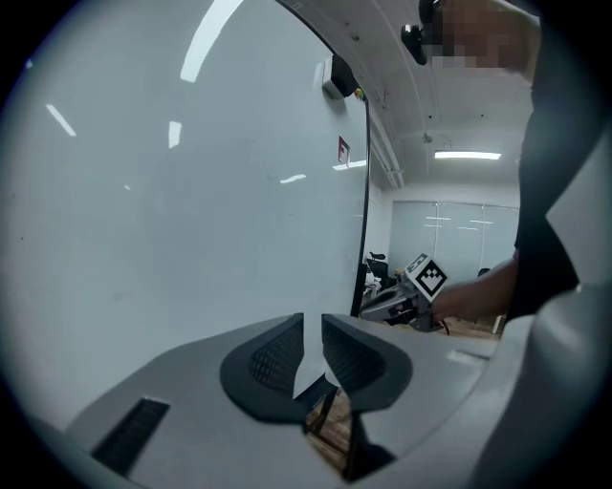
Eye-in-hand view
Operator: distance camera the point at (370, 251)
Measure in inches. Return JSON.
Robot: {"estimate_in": 118.7}
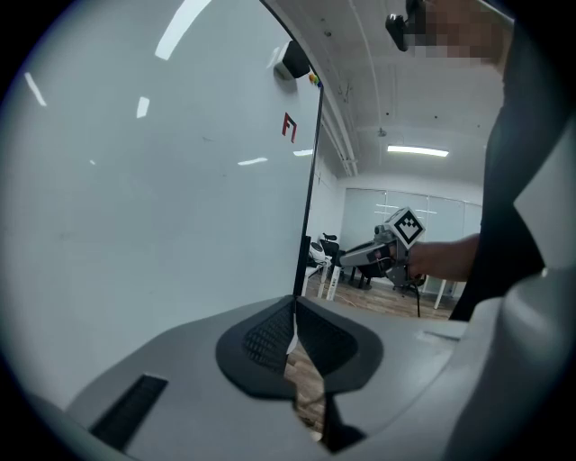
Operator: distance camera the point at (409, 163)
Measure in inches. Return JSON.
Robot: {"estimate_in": 103.5}
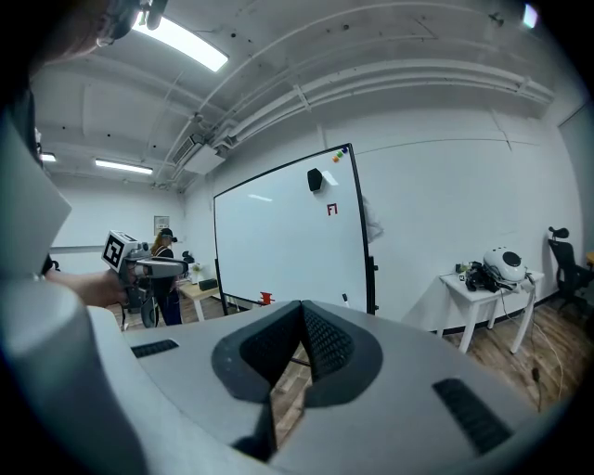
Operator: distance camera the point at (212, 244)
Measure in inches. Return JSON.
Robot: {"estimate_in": 109.3}
